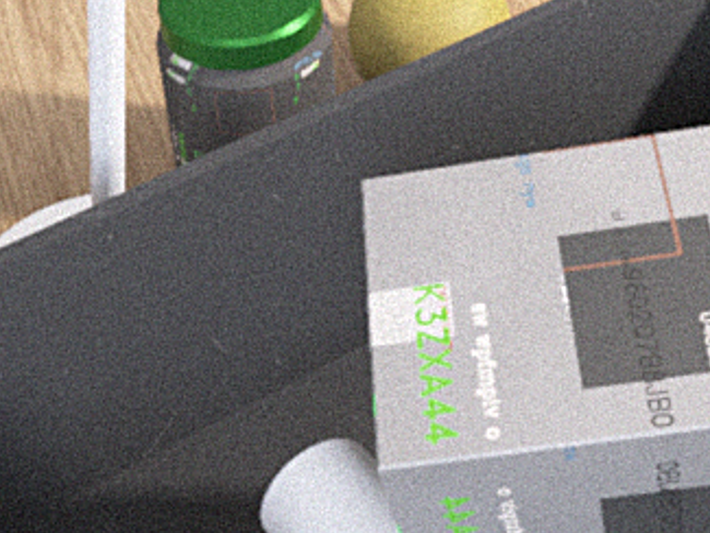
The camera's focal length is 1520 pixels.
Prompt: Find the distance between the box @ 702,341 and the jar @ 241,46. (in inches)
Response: 9.6 in.

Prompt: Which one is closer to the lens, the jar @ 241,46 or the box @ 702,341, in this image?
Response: The box.

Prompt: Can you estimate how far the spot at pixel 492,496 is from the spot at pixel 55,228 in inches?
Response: 6.3 in.

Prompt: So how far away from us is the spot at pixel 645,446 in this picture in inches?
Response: 14.9 in.

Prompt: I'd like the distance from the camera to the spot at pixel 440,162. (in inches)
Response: 21.3 in.

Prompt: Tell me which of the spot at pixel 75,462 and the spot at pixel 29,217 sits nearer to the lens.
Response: The spot at pixel 75,462.

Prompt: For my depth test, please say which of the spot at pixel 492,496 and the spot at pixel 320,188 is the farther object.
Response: The spot at pixel 320,188.

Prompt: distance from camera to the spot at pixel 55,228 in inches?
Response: 18.2 in.

